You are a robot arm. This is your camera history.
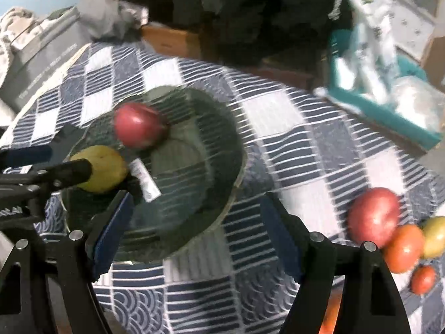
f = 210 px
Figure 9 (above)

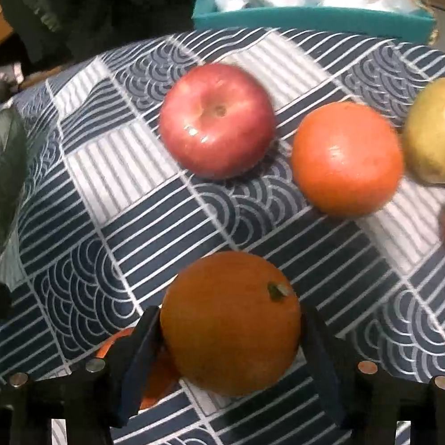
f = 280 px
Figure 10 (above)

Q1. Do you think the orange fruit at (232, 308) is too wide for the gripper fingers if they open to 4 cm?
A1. yes

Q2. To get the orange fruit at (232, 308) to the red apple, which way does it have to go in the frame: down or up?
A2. up

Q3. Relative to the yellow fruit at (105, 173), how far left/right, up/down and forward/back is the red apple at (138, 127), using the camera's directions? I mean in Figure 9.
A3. right: 3.8 cm, up: 5.9 cm, forward: 2.4 cm

